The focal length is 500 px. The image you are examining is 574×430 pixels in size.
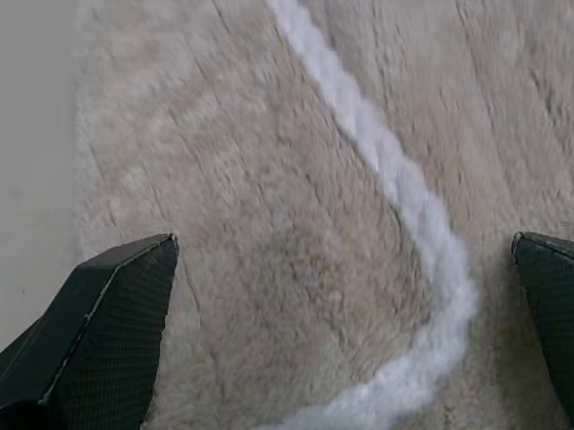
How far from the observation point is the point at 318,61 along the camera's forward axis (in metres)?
0.117

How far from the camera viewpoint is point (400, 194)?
99 mm

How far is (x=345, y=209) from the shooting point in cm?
9.8

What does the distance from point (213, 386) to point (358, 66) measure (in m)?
0.075

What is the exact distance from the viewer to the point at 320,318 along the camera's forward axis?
91 millimetres

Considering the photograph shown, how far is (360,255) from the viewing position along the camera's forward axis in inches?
3.72

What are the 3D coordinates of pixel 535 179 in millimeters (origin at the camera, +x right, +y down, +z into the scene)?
(53, -8, 103)

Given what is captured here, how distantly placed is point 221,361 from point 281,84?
6.3 cm

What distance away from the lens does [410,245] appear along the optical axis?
9.5 centimetres

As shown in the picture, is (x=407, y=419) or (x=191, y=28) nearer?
(x=407, y=419)

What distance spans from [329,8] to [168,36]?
0.145 feet

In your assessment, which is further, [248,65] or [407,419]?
[248,65]

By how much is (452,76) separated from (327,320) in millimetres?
64

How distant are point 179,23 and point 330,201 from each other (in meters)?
0.073

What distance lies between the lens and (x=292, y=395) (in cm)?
8.6

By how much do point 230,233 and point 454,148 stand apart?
0.168ft

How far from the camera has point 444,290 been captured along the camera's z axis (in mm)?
90

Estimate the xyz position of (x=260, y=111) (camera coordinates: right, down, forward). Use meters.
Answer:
(-0.006, -0.024, 0.113)

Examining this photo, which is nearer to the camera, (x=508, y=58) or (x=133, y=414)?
(x=133, y=414)

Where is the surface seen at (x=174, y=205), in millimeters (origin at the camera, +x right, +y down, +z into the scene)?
(-24, -2, 108)

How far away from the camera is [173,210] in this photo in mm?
107
